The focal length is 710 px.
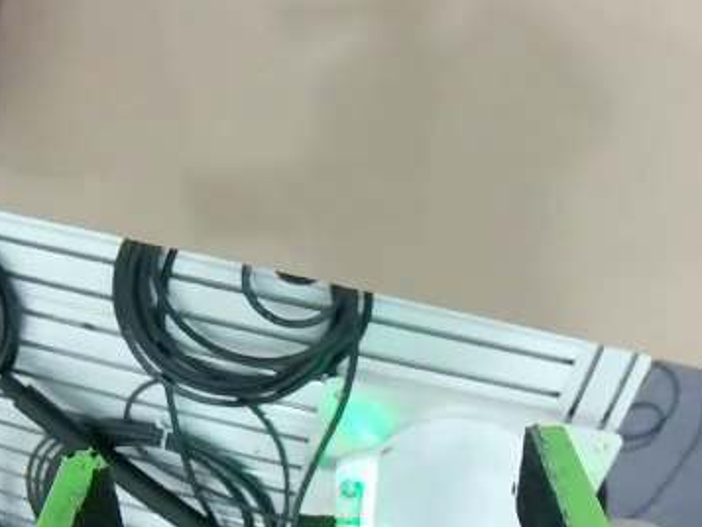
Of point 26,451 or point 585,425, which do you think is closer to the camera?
point 585,425

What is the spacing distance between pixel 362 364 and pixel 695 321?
0.833ft

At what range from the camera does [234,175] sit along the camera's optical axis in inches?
12.47

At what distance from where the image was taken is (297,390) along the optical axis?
0.533m

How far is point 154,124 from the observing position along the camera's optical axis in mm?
308

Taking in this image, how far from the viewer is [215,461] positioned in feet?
1.837

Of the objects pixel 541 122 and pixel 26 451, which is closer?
pixel 541 122

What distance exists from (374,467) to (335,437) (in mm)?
39

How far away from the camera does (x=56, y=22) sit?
0.289m

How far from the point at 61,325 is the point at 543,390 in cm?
37.6

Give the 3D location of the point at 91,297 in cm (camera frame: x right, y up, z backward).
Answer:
(-19.4, -2.5, -51.1)

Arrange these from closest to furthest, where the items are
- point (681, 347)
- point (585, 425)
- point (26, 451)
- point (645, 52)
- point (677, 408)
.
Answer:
1. point (645, 52)
2. point (681, 347)
3. point (585, 425)
4. point (26, 451)
5. point (677, 408)

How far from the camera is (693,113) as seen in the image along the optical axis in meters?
0.294

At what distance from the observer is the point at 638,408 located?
4.649ft

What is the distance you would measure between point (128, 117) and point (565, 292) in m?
0.219

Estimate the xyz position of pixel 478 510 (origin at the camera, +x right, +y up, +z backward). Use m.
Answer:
(0.088, -0.167, -0.461)

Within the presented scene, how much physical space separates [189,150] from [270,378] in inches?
9.84

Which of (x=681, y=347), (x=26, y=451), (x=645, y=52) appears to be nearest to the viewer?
(x=645, y=52)

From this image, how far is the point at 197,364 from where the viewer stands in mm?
522

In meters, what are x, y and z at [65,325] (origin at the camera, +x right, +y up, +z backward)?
(-0.221, -0.047, -0.522)

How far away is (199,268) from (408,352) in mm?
162

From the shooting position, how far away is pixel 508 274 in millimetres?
330

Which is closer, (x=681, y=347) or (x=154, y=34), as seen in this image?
(x=154, y=34)
